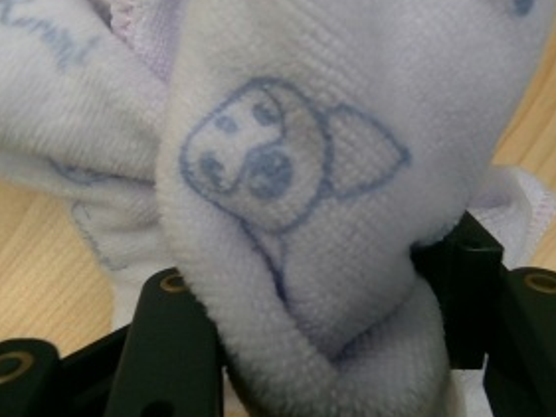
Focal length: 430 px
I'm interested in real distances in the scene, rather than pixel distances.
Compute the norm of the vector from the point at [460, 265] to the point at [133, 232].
9.7 cm
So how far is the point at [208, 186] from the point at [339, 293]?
2.7 cm
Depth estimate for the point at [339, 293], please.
7.0 cm
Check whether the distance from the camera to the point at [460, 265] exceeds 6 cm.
Yes
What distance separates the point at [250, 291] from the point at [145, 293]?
2.1 cm
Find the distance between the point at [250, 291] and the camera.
7.0 cm
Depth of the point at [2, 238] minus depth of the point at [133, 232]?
2.2 cm
